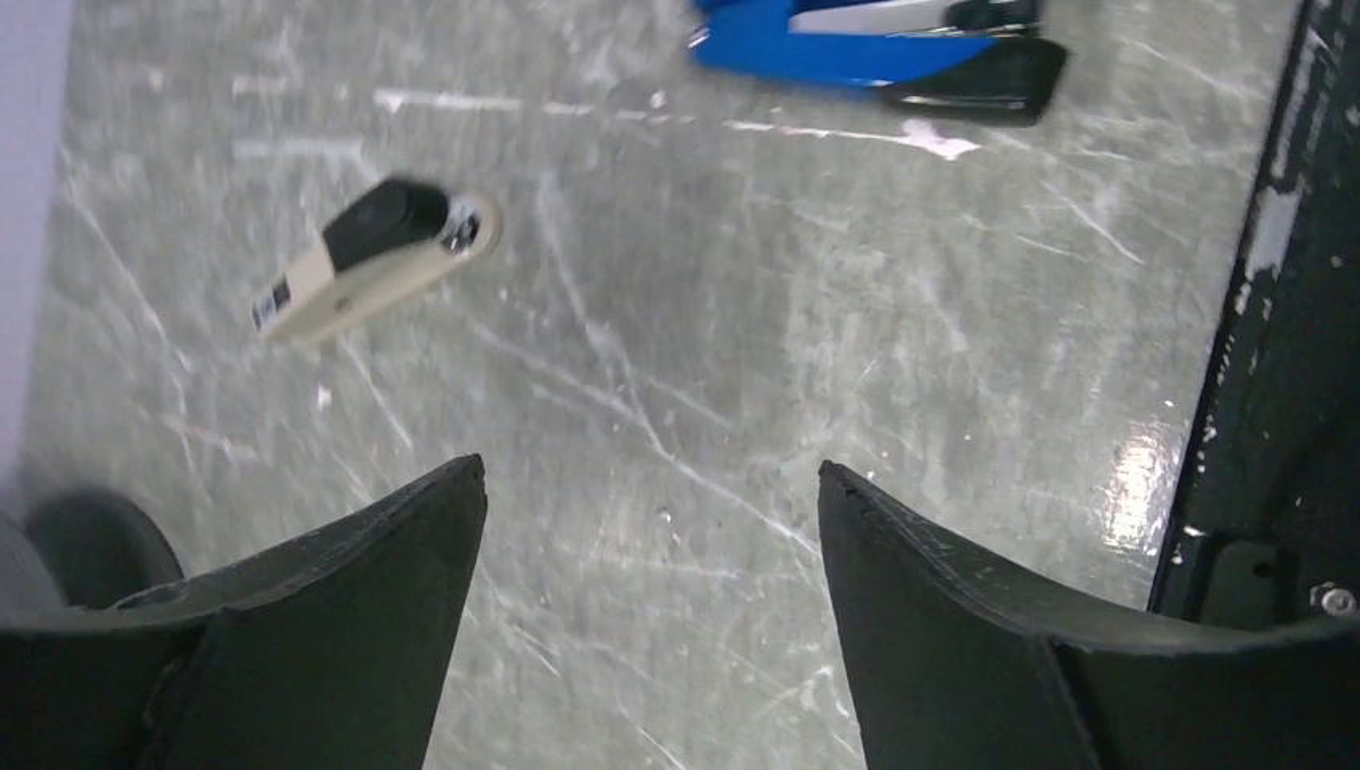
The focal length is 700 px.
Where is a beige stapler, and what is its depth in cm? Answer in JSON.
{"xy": [412, 231], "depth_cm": 33.0}
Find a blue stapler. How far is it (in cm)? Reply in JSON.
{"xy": [951, 56], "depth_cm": 25.0}
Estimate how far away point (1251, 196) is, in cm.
26.8
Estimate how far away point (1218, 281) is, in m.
0.271
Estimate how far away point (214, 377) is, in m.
0.440
